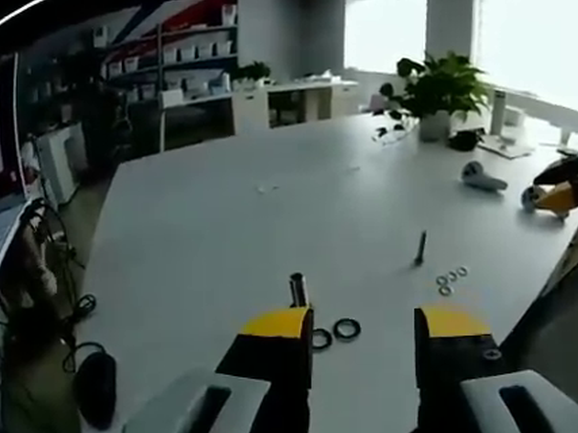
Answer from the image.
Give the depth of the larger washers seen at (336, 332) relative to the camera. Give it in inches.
13.3 inches

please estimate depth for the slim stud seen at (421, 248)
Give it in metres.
0.405 metres

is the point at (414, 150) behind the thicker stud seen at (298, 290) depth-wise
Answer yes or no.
yes

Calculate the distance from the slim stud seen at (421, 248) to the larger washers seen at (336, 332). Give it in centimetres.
18.7 centimetres

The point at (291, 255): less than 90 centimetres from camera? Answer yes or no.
yes

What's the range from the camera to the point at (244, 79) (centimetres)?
329.4 centimetres

